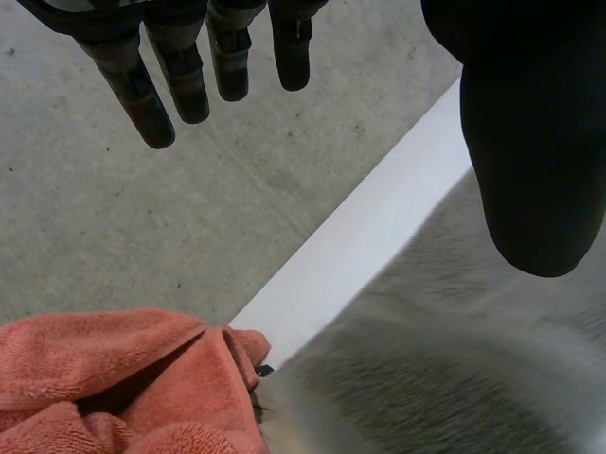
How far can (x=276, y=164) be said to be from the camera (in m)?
0.636

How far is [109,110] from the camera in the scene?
544 mm

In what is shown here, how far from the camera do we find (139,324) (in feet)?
1.065

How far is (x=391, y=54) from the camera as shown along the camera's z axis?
0.724 meters

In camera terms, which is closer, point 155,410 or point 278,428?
point 278,428

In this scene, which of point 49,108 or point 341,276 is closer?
point 341,276

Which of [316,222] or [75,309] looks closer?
[75,309]

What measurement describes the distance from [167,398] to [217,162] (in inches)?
16.21

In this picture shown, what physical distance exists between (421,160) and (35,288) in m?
0.573

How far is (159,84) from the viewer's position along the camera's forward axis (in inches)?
22.32

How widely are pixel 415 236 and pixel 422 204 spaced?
63 millimetres

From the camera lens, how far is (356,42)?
0.696 meters

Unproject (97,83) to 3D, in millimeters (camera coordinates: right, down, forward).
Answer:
(-302, -215, 538)

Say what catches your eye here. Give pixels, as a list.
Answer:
- orange cloth (123, 383)
- grey towel (454, 369)

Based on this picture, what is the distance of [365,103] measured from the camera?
27.61 inches

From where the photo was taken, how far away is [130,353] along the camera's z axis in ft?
0.886

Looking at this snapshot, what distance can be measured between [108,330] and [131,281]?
0.899 ft

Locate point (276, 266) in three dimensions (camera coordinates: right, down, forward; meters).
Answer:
(-0.047, 0.061, 0.633)
